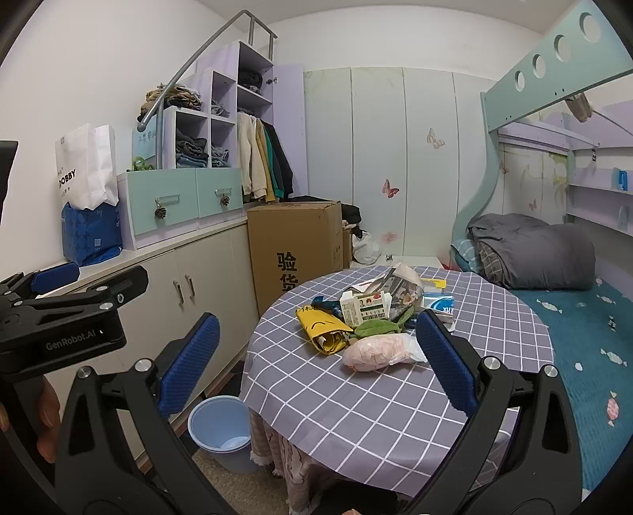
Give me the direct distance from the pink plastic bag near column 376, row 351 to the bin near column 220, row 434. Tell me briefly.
Around 80.7 cm, point to point.

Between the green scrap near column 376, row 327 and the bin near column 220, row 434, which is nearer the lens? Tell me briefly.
The green scrap, I think.

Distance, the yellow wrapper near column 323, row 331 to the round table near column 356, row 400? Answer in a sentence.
It comes to 10.5 cm.

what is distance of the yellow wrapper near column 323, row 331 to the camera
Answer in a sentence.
It's 30.7 cm away.

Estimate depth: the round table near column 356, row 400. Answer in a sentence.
It's roughly 22.7 cm from the lens.

